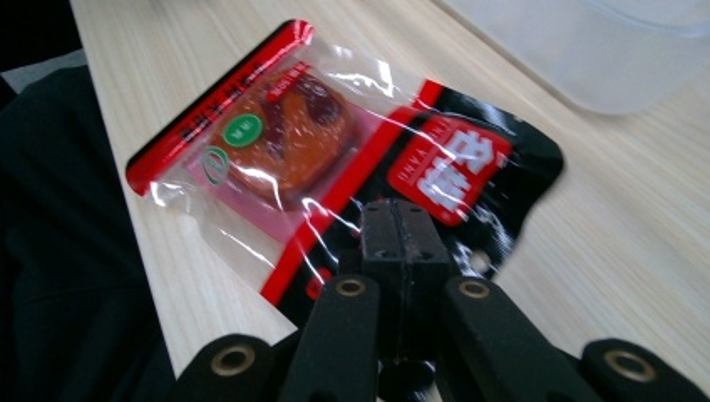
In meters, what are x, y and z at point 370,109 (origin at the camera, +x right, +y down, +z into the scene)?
(0.007, -0.041, 0.164)

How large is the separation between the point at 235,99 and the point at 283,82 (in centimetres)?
2.6

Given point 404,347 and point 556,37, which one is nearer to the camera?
point 404,347

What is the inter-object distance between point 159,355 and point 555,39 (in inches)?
10.15

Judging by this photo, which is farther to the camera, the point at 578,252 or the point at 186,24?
the point at 186,24

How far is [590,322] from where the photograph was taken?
0.123 metres

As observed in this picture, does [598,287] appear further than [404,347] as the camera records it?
Yes

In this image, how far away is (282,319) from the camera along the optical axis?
0.137 m

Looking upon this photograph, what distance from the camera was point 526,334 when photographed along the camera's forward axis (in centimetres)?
5.7

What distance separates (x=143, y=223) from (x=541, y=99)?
0.624ft

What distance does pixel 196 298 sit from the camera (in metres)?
0.145

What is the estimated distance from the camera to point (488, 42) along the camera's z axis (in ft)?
0.602

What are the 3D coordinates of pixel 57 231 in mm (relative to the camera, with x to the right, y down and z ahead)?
(-195, 20, 238)

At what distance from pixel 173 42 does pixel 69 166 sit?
0.405ft

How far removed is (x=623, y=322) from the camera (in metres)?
0.121

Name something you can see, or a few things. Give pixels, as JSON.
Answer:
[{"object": "red-and-clear snack packet", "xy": [335, 151]}]

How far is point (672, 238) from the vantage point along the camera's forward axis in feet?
0.430

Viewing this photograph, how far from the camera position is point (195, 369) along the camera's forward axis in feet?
0.172
